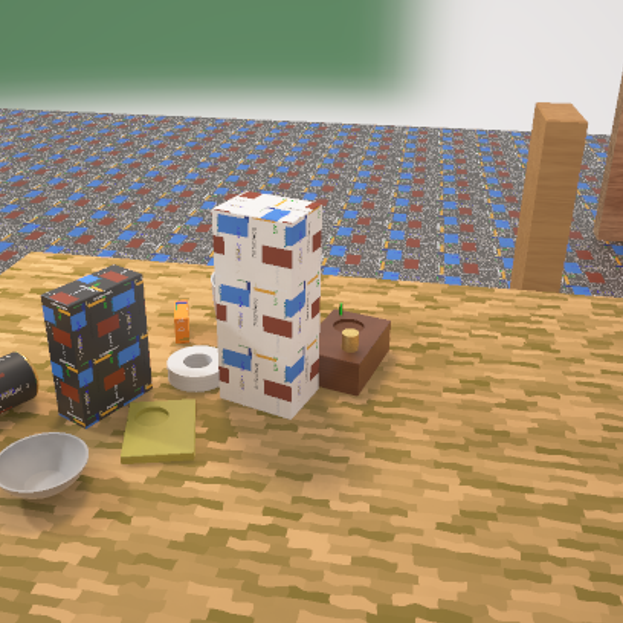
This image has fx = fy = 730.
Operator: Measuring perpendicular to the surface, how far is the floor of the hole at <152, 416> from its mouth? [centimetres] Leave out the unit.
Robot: 0.5
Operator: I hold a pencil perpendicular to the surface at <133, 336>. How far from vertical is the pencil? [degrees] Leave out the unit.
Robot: 90
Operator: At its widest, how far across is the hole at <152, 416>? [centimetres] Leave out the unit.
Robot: 3.4
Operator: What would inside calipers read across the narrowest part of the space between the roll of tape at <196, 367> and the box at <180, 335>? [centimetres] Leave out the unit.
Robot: 4.2
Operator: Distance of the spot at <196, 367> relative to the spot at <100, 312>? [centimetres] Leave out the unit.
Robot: 16.6
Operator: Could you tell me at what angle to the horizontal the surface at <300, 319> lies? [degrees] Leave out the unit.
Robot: 90
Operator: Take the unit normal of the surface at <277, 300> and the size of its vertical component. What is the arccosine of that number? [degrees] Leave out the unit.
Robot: 90
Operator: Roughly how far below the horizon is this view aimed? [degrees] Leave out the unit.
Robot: 27
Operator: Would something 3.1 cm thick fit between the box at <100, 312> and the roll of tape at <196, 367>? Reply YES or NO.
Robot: NO
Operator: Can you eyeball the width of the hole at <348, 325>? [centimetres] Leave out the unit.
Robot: 3.6
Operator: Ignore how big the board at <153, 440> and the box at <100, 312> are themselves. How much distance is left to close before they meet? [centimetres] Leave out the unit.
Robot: 0.9
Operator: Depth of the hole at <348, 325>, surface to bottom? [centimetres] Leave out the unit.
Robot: 0.5
